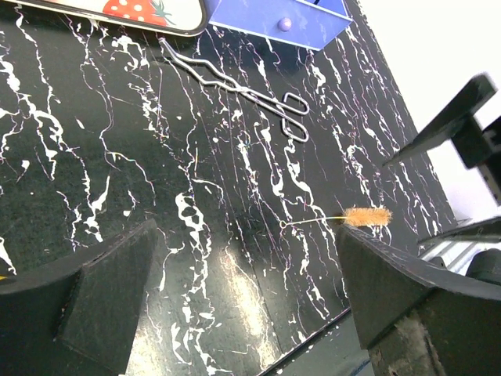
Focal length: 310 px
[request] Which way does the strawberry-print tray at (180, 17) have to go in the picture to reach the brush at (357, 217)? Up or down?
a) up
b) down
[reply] b) down
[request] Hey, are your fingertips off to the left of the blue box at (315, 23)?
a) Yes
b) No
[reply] a) Yes
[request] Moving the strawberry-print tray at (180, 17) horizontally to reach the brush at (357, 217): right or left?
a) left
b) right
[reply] b) right
